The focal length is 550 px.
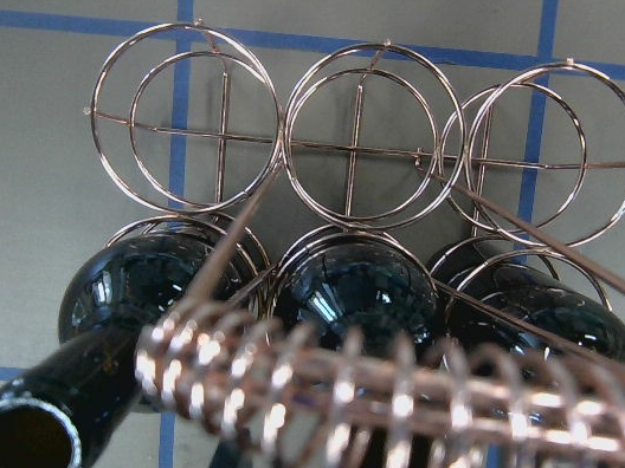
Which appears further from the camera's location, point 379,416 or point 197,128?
point 197,128

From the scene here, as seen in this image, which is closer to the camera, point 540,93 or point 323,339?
point 323,339

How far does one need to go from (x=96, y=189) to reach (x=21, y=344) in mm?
122

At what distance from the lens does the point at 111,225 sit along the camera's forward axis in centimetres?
37.5

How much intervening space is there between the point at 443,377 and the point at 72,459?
0.275 ft

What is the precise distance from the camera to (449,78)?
1.182 feet

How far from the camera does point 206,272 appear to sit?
0.20m

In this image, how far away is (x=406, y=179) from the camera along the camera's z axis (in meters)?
0.37

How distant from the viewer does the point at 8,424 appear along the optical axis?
0.12 meters

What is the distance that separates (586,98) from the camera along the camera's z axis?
0.36 m

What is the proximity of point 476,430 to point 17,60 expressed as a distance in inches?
14.54

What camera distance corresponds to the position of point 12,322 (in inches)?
15.13

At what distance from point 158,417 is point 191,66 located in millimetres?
244

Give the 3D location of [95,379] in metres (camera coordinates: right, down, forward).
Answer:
(-0.051, 0.034, 0.130)

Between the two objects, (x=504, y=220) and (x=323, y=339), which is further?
(x=504, y=220)

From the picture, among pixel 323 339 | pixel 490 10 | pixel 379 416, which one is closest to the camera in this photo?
pixel 379 416

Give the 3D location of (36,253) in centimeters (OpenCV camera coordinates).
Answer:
(-18.7, 1.3, 37.8)

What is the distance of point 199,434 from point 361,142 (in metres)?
0.24

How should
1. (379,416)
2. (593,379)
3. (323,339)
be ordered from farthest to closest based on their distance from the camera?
(323,339)
(593,379)
(379,416)

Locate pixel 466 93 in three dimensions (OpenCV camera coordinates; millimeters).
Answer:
(103, -93, 361)

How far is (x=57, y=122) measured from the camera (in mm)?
367

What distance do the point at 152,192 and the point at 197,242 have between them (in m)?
0.16

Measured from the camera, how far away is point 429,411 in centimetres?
11.3
